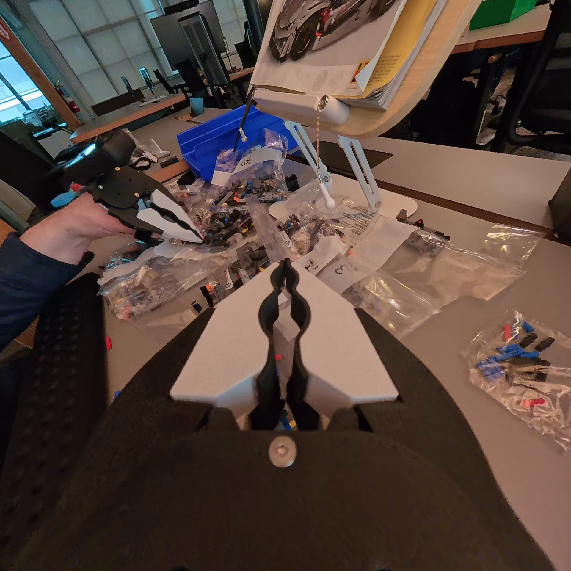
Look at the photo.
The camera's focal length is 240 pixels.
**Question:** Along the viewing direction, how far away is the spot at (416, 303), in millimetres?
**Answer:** ~259 mm.

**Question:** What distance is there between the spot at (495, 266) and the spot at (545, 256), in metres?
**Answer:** ~0.05 m.

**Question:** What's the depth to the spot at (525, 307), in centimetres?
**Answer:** ~23 cm.

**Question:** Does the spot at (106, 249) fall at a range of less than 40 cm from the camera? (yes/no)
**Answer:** No.

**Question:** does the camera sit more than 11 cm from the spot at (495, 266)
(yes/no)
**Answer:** Yes.

